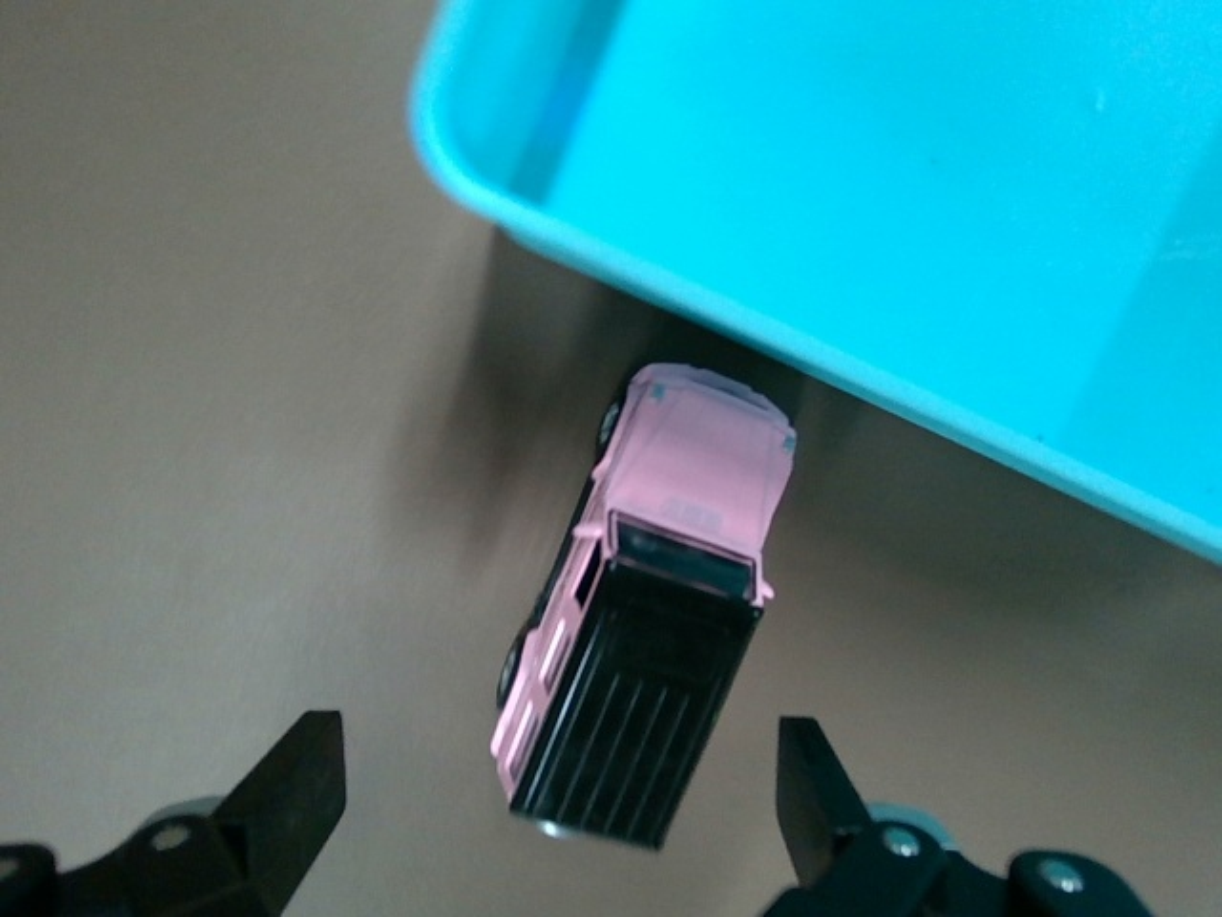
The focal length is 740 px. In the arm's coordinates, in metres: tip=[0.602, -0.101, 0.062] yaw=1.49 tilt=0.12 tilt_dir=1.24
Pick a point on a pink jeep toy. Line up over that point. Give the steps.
Pink jeep toy: pixel (621, 663)
Going straight down, the gripper lands at: (562, 694)
Error right in the picture ≈ 0.014 m
Error up in the picture ≈ 0.007 m
Picture right, in the arm's axes = (cos(yaw), sin(yaw)) = (cos(1.49), sin(1.49)) = (0.081, 0.997)
Picture up, in the arm's axes = (-sin(yaw), cos(yaw)) = (-0.997, 0.081)
Move = error right × picture right + error up × picture up = 0.014 × (0.081, 0.997) + 0.007 × (-0.997, 0.081) = (-0.006, 0.015) m
Goal = tip + move = (0.602, -0.101) + (-0.006, 0.015) = (0.596, -0.086) m
Length of the move = √((-0.006)² + 0.015²) = 0.016 m
Lined up to begin with (within 0.02 m)? 0.016 < 0.02, so yes
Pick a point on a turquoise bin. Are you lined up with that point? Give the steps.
Turquoise bin: pixel (944, 205)
Going straight down, the gripper lands at: (562, 694)
Error right in the picture ≈ 0.123 m
Error up in the picture ≈ 0.127 m
Picture right, in the arm's axes = (cos(yaw), sin(yaw)) = (cos(1.49), sin(1.49)) = (0.081, 0.997)
Picture up, in the arm's axes = (-sin(yaw), cos(yaw)) = (-0.997, 0.081)
Move = error right × picture right + error up × picture up = 0.123 × (0.081, 0.997) + 0.127 × (-0.997, 0.081) = (-0.117, 0.133) m
Goal = tip + move = (0.602, -0.101) + (-0.117, 0.133) = (0.485, 0.032) m
Length of the move = √((-0.117)² + 0.133²) = 0.177 m
Lined up (within 0.02 m)? 0.177 ≥ 0.02, so no
